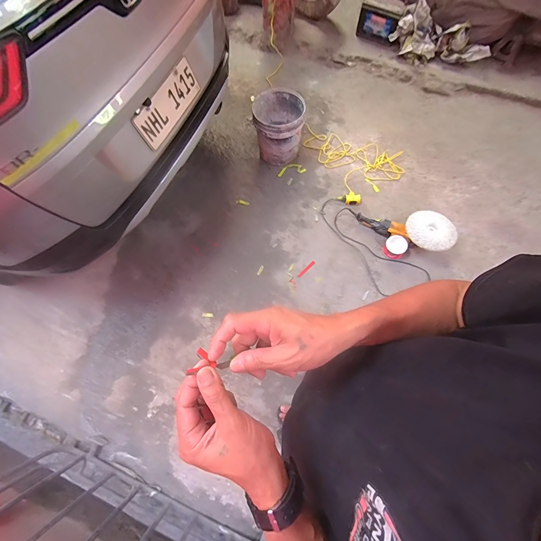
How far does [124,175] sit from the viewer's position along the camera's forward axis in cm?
97.7

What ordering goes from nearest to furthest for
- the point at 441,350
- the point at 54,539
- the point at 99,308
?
the point at 441,350 → the point at 54,539 → the point at 99,308

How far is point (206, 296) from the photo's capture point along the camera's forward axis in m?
1.479

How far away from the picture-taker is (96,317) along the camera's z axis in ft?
4.782

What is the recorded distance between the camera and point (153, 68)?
3.170ft

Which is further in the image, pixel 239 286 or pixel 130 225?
pixel 239 286

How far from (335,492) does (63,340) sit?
1.573 meters

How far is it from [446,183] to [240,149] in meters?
1.277

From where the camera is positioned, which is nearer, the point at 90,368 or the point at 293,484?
the point at 293,484

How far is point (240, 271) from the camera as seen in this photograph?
5.010ft

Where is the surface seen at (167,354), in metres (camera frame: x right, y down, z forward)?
(-0.509, 0.412, 1.383)

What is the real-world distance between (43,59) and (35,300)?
1.188 m

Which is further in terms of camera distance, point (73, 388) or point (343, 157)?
point (343, 157)

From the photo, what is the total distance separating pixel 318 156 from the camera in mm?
1770

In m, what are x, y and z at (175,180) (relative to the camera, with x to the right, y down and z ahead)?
(-0.595, -0.565, 1.752)

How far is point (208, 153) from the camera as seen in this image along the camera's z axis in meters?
1.810

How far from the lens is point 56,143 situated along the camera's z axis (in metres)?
0.749

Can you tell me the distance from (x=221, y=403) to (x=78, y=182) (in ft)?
3.064

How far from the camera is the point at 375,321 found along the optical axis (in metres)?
0.324

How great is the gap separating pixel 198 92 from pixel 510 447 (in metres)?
1.409

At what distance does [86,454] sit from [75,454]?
5.2 centimetres

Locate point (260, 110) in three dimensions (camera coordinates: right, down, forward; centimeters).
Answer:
(-5.5, -91.4, 160.0)

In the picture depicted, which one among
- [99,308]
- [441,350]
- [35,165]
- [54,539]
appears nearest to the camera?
[441,350]
